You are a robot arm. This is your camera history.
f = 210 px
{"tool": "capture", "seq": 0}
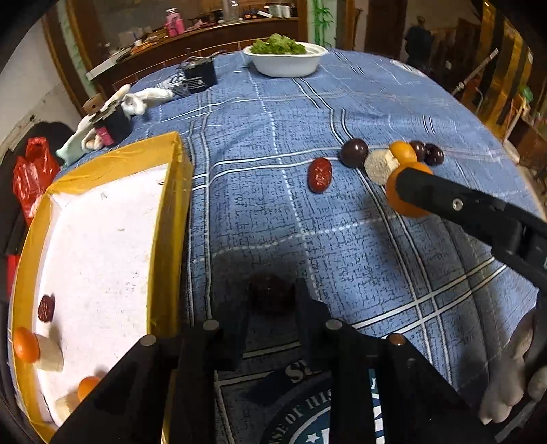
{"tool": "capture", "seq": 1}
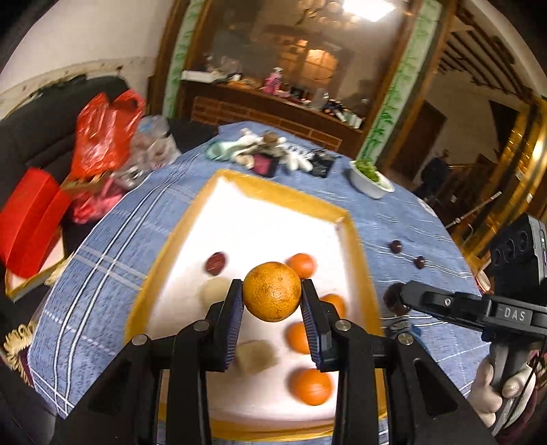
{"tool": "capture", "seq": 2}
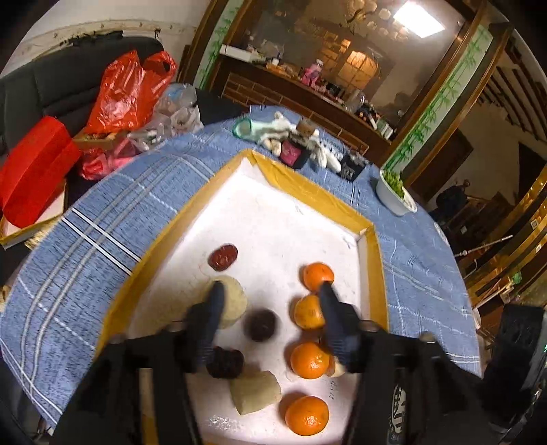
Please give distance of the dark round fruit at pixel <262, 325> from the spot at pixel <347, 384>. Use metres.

0.114 meters

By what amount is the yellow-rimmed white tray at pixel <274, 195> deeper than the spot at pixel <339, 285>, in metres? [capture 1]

Close to 0.069 meters.

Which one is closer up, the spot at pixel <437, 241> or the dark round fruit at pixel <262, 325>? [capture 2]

Pretty sure it's the dark round fruit at pixel <262, 325>.

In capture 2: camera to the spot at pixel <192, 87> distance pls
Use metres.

That's 0.813 meters.

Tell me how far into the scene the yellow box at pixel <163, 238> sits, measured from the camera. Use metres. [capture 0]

I'd say 0.115 meters.

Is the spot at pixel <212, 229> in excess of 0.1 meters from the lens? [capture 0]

Yes

